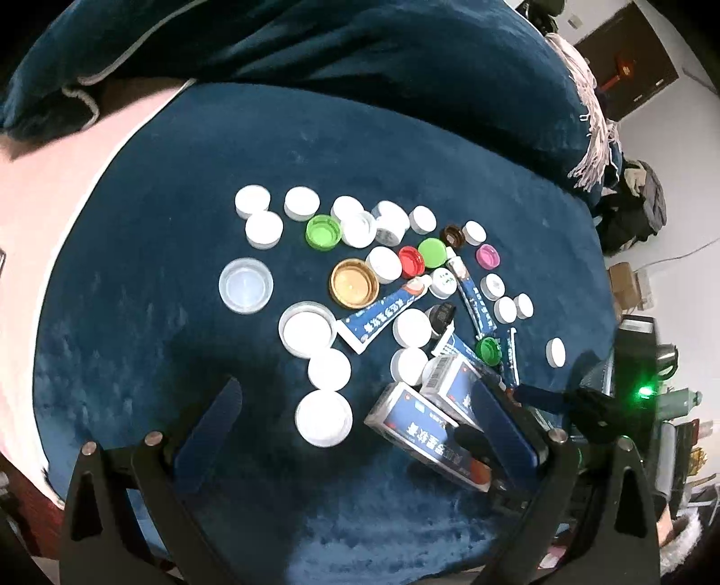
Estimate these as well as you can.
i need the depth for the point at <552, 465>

0.052 m

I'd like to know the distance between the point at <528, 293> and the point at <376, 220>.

0.245 m

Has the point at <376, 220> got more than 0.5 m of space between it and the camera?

no

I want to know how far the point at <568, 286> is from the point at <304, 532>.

0.531 m

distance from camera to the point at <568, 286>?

0.403 m

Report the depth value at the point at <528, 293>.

0.337 m

